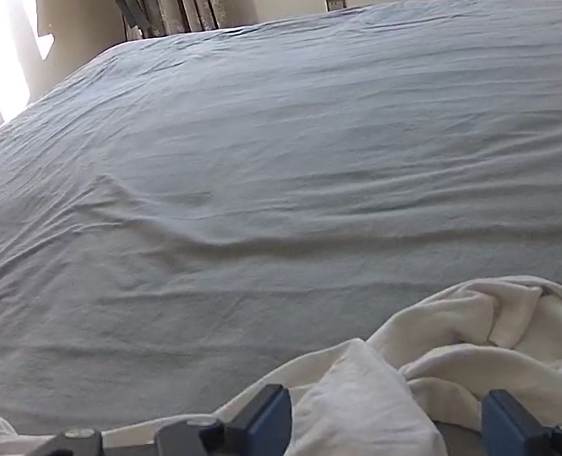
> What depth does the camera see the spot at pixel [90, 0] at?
In camera coordinates, the spot at pixel [90, 0] has a depth of 232.2 centimetres.
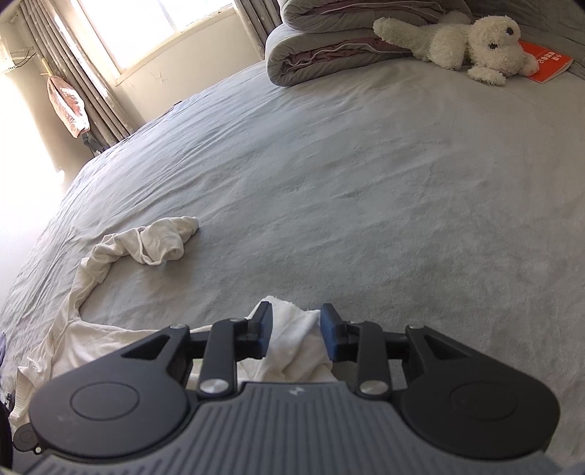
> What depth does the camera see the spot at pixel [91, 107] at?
In camera coordinates, the spot at pixel [91, 107] has a depth of 172.3 centimetres.
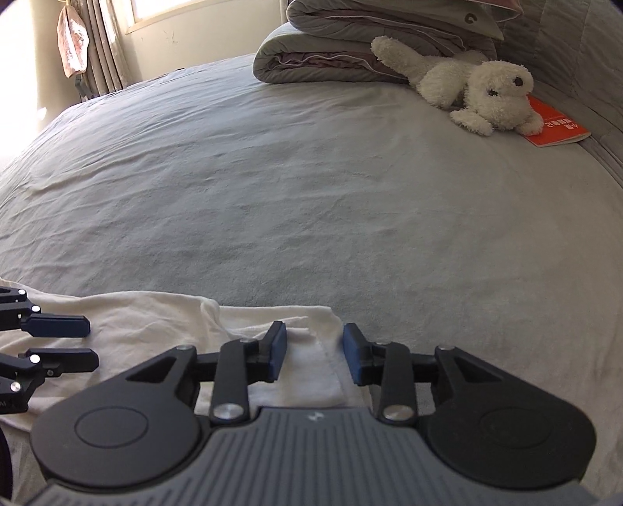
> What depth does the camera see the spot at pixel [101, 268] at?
In camera coordinates, the spot at pixel [101, 268] has a depth of 22.5 centimetres.
